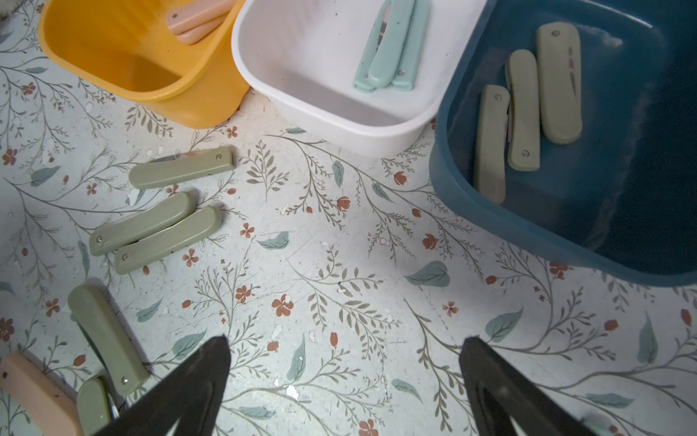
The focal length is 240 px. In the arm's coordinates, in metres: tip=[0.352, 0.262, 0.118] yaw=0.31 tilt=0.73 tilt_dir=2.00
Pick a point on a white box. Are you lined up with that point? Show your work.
White box: at (339, 124)
Where the gripper would land if lowered vertically: (360, 317)
Gap right in the image: about -0.009 m
Gap up in the image: about 0.117 m
Image right, in the arm's axes = (cos(yaw), sin(yaw)) = (cos(0.31), sin(0.31)) = (0.952, 0.305)
Image up, in the arm's axes = (-sin(yaw), cos(yaw)) = (-0.305, 0.952)
Move = gap right * image right + gap up * image up = -0.009 * (0.952, 0.305) + 0.117 * (-0.305, 0.952) = (-0.044, 0.109) m
Goal = tip + move = (0.352, 0.262) + (-0.044, 0.109) = (0.308, 0.371) m
Distance to move = sqrt((-0.044)^2 + 0.109^2) = 0.118 m
Lined up (within 0.02 m)? 0.118 >= 0.02, so no
